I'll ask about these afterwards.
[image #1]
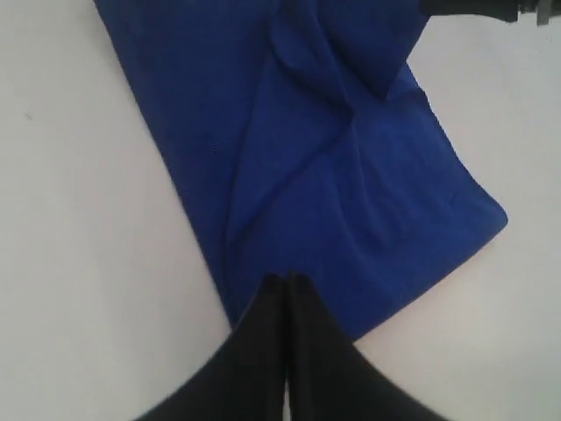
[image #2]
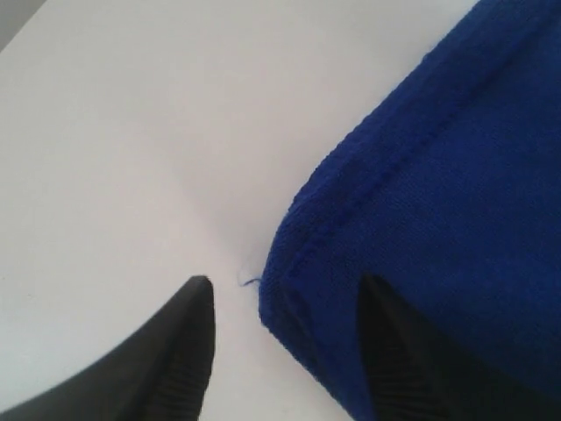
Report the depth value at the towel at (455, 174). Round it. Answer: ~0.16 m
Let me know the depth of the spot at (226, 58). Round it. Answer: ~0.23 m
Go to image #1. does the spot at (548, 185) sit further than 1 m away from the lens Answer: Nope
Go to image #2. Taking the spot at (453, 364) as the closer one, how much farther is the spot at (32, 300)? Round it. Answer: ~0.15 m
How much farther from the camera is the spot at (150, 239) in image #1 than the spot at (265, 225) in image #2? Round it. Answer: 0.10 m
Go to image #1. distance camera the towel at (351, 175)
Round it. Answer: ~0.36 m
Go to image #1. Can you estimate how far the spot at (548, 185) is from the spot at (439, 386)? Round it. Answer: ~0.28 m
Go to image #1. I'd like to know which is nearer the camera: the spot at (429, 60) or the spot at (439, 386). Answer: The spot at (439, 386)
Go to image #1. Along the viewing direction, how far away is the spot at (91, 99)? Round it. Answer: ~0.31 m
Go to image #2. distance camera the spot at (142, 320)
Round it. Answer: ~0.09 m
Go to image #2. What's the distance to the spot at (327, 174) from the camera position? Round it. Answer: ~0.18 m
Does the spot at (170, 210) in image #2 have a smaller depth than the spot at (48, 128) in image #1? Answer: Yep
